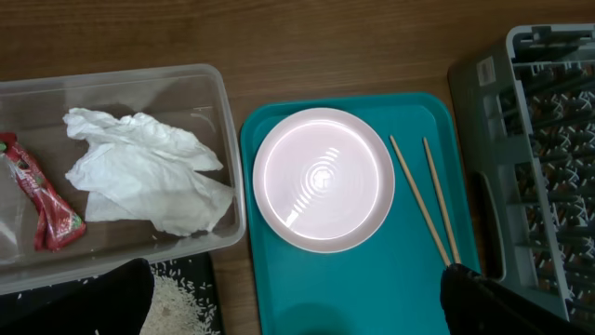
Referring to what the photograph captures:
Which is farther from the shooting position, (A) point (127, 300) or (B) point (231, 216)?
(B) point (231, 216)

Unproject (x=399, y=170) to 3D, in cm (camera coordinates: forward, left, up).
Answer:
(43.0, -14.4, -0.3)

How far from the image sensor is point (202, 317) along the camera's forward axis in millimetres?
357

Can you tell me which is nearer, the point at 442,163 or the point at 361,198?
the point at 361,198

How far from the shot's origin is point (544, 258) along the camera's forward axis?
0.357m

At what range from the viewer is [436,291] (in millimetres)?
412

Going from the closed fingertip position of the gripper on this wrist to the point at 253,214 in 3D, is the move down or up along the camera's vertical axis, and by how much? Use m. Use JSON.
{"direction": "down", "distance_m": 0.025}

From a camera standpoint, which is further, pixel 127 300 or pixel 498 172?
pixel 498 172

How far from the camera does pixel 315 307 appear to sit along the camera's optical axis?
1.262 feet

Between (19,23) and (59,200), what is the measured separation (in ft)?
0.789

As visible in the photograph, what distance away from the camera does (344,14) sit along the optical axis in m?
0.457

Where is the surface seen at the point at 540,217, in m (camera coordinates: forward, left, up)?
(0.356, -0.289, -0.058)

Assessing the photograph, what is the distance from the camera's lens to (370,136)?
407 mm

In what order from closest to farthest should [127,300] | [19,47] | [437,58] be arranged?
[127,300] → [19,47] → [437,58]

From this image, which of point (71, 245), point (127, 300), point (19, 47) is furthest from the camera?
point (19, 47)

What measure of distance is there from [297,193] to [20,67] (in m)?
0.381

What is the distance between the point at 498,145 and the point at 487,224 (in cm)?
12.0

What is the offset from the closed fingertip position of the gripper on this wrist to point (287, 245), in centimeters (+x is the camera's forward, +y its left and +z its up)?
(29.5, 1.3, -6.5)

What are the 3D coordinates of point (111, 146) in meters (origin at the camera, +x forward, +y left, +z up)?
(0.347, 0.217, 0.025)

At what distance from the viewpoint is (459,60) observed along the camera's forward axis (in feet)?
1.479

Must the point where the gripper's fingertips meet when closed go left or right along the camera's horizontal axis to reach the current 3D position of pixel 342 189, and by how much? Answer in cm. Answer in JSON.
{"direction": "right", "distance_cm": 6.0}

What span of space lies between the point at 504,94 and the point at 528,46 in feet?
0.313

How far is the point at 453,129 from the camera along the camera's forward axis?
43.8cm

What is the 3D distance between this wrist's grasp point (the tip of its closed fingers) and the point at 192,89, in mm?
301

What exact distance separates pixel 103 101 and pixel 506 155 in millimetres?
489

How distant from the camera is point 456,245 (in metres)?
0.427

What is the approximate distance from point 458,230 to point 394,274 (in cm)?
11.5
